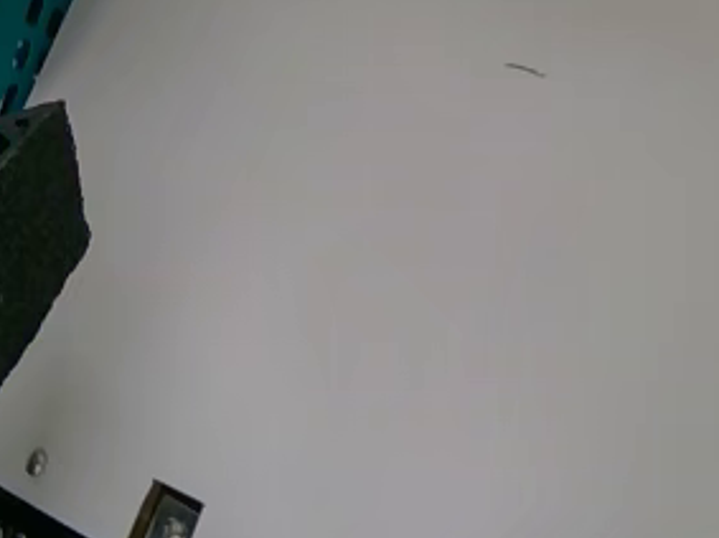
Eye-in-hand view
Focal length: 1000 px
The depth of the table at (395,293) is 48.0 centimeters.
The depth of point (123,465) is 55.3 centimeters.
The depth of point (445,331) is 45.8 centimeters.
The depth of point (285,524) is 48.3 centimeters.
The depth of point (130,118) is 62.9 centimeters.
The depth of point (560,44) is 46.1 centimeters.
